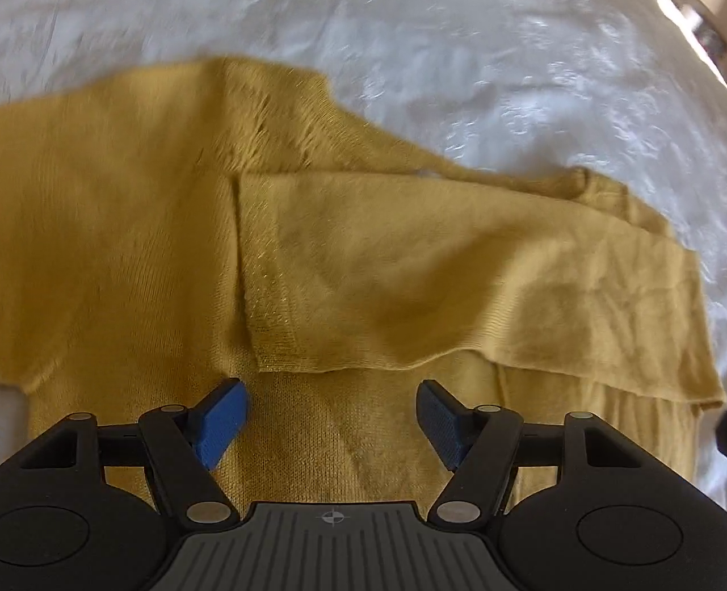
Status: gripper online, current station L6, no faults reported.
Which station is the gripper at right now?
Station L6
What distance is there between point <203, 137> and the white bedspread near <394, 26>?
15.7 cm.
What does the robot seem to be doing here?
It seems to be folding a mustard-yellow garment laid out on a shiny, pale cover.
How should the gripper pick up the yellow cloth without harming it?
Pinch an edge gently, don't tug
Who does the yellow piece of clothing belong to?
I can't tell from the photo who owns it.
